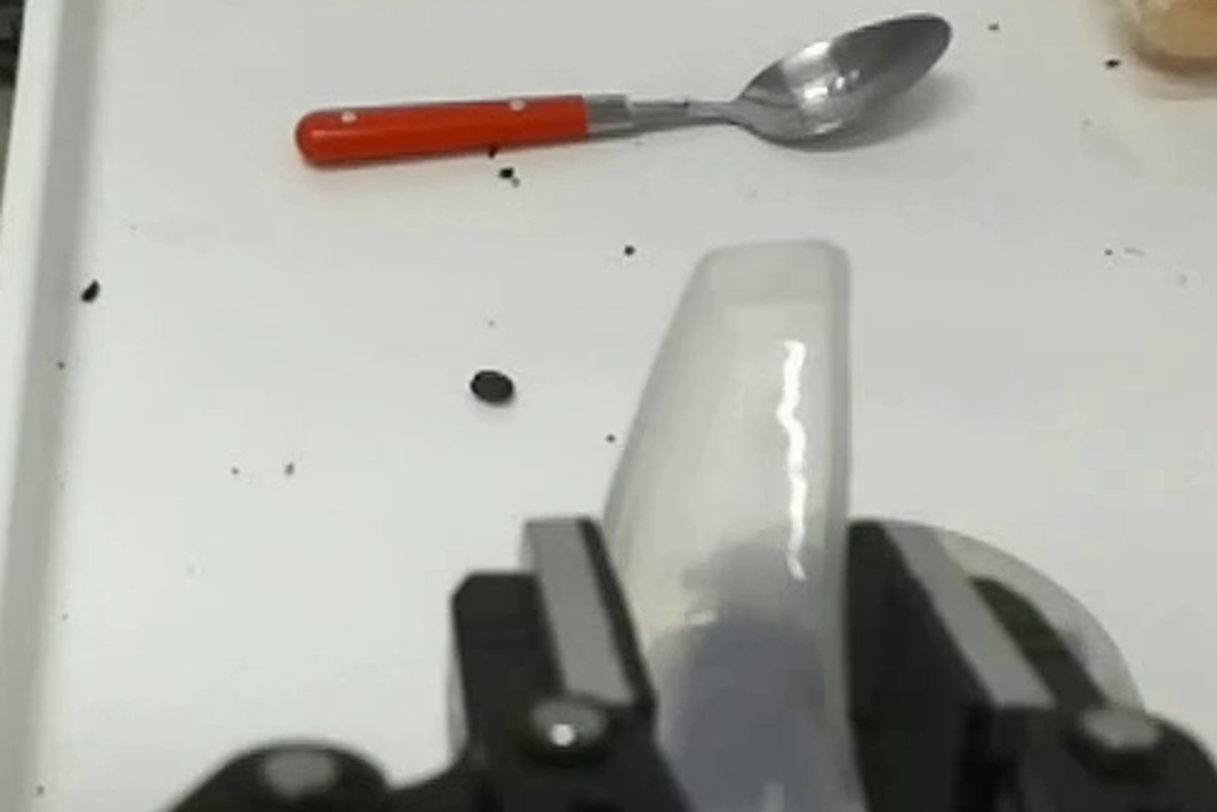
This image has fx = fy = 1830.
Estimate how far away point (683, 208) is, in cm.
52.9
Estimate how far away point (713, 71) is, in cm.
56.6
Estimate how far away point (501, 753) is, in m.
0.13
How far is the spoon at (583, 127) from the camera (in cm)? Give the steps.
Real size: about 17.3 cm
Edges: (341, 167), (928, 72)
Size in the image = sqrt((928 - 341)^2 + (167 - 72)^2) = 595 px
Depth = focal length * real size / size in the image = 1830 * 17.3 / 595 = 53.2 cm
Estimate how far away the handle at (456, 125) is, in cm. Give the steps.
Real size: about 8.6 cm
Edges: (298, 142), (589, 111)
Size in the image = sqrt((589 - 298)^2 + (142 - 111)^2) = 293 px
Depth = focal length * real size / size in the image = 1830 * 8.6 / 293 = 53.7 cm
